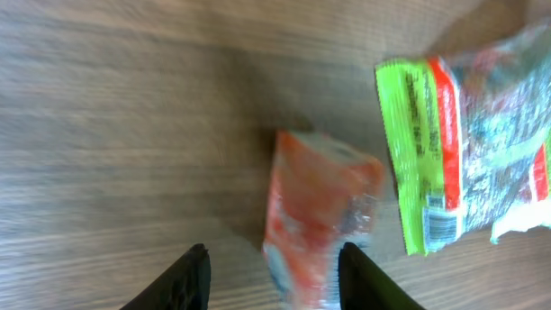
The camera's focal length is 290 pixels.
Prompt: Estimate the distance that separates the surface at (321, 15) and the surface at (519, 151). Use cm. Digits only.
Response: 14.5

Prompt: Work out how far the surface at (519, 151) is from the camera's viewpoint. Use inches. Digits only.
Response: 6.8

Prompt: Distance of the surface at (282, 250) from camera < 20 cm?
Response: Yes

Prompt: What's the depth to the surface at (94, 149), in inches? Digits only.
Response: 4.4

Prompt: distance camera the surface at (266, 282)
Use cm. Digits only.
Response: 16.9

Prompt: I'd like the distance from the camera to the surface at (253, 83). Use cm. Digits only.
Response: 13.0

